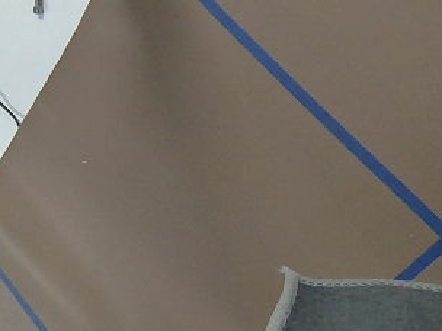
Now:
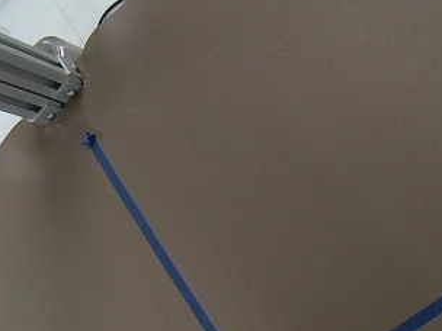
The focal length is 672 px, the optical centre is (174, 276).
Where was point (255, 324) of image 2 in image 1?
[419, 136]
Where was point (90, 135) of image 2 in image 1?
out of view
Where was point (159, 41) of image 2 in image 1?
out of view
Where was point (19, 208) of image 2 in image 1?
[117, 78]
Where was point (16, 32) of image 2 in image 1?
out of view
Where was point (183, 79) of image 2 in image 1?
out of view
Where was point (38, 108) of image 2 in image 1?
out of view
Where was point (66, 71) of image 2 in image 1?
out of view
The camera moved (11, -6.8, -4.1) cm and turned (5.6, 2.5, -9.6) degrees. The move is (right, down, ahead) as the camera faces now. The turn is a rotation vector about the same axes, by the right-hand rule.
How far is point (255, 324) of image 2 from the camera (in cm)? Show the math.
Match in image 1: (419, 136)
Lens distortion: small
Without the rotation = (419, 136) rotated by (-5.6, -2.5, 9.6) degrees = (397, 244)
Disparity in x = 397 - 255 = 142 px
Pixels from centre = 397 - 174 = 223 px
Depth = (focal length · move right - pixels from centre · move ahead) / disparity = (672 · 11 - 223 · (-4.1)) / 142 = (7392 - (-914.3)) / 142 = 8306.3 / 142 = 58.5 cm
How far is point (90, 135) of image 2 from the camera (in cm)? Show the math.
Match in image 1: out of view, so can't triangulate
Depth by eye ≈ 67.5 cm
